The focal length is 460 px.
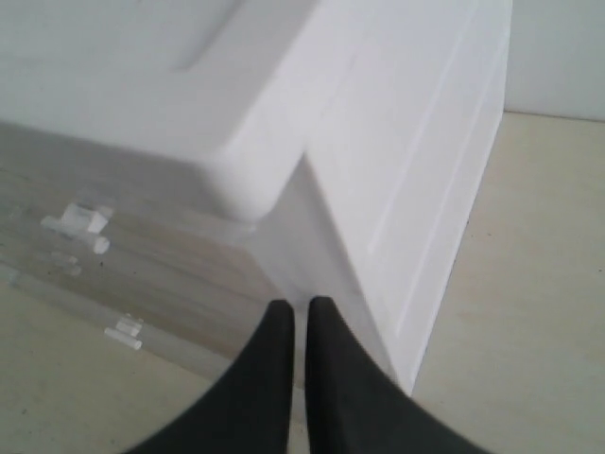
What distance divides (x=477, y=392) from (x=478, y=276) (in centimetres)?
7.2

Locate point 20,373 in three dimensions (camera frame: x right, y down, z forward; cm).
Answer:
(-21.4, 12.6, 35.9)

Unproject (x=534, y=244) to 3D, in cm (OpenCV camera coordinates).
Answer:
(14.9, 2.3, 30.0)

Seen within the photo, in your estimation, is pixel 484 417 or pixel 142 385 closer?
pixel 484 417

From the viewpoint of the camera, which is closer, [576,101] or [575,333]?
[575,333]

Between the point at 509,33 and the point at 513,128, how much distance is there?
0.251ft

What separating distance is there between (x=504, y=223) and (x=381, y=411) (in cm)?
27.4

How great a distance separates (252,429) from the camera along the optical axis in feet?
0.209

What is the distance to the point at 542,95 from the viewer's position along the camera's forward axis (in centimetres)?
34.0

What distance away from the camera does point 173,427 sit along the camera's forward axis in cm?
6.5

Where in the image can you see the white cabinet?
(378, 142)

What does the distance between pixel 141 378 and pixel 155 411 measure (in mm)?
27

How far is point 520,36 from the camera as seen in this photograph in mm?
309

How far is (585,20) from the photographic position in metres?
0.282

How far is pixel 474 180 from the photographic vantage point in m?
0.308

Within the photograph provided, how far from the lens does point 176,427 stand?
0.064 metres

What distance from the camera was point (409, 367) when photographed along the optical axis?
0.815 feet

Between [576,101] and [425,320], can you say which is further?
[576,101]
